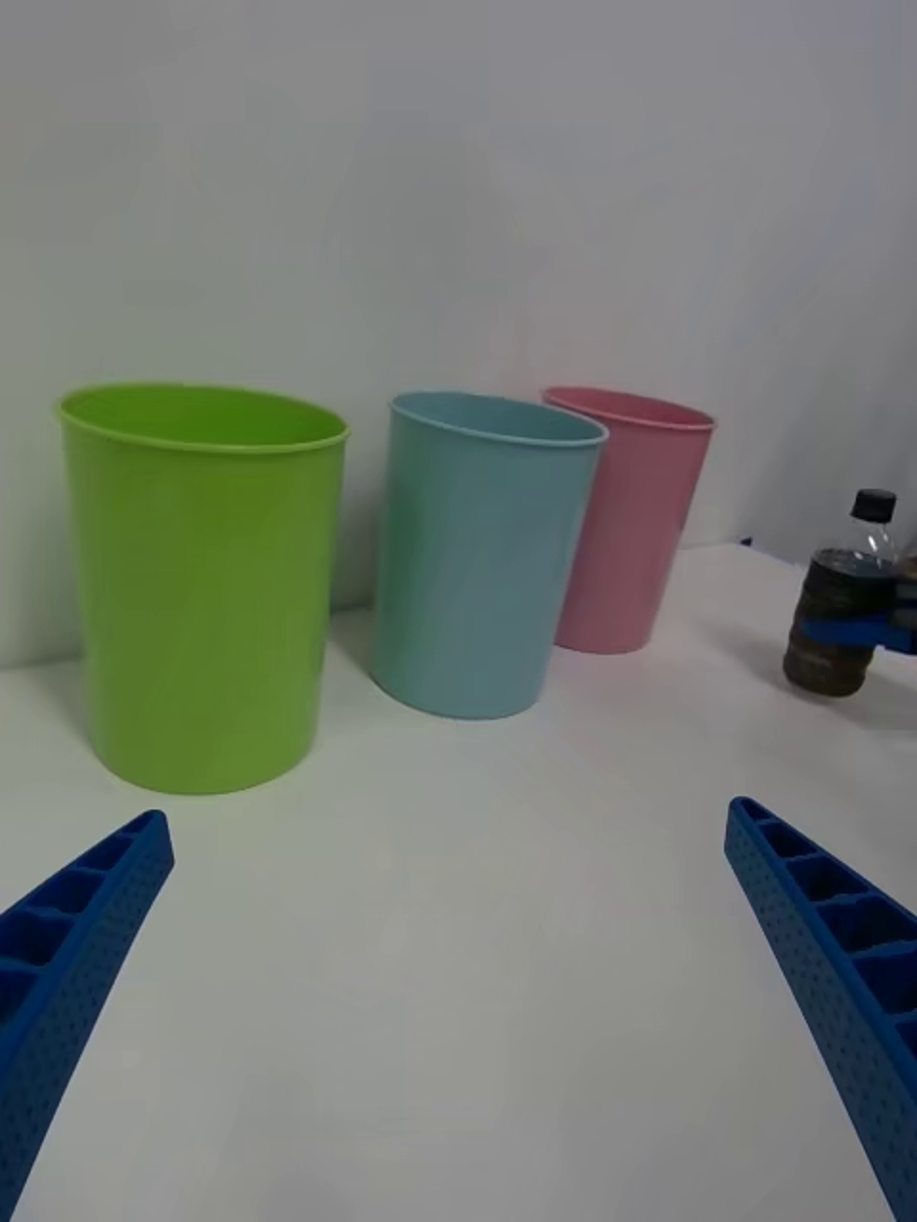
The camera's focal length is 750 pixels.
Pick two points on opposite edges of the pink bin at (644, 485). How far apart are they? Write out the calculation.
Real size ≈ 24.4 cm
Edge pixels: (628, 394), (628, 650)
Apparent size = 650 - 394 = 256 px
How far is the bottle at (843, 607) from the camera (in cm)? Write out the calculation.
Real size ≈ 17.8 cm
Edge pixels: (815, 692), (882, 491)
Apparent size = √((882 - 815)² + (692 - 491)²) = 212 px
Distance from the camera = focal length × real size / apparent size = 750 × 17.8 / 212 = 63.0 cm
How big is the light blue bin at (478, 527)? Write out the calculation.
Real size ≈ 25.6 cm
Edge pixels: (459, 716), (502, 400)
Apparent size = √((502 - 459)² + (716 - 400)²) = 319 px
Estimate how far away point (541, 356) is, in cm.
69.2
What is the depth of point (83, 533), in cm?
39.8
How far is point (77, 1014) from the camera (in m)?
0.109
